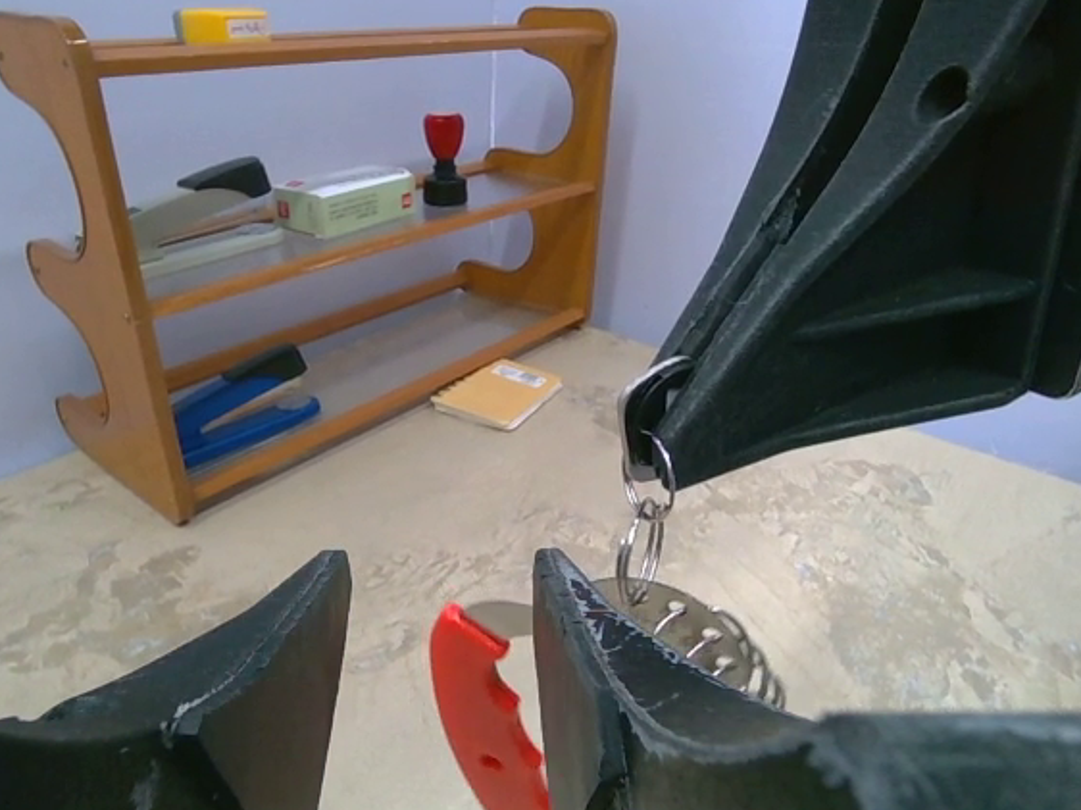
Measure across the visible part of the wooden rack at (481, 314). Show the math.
Real size ≈ 51.3 cm
Edge pixels: (31, 267), (595, 263)
Size in pixels = √((595 − 31)² + (267 − 263)²) = 564 px
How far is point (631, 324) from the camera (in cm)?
84.3
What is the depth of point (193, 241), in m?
0.525
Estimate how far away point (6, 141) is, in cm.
52.9
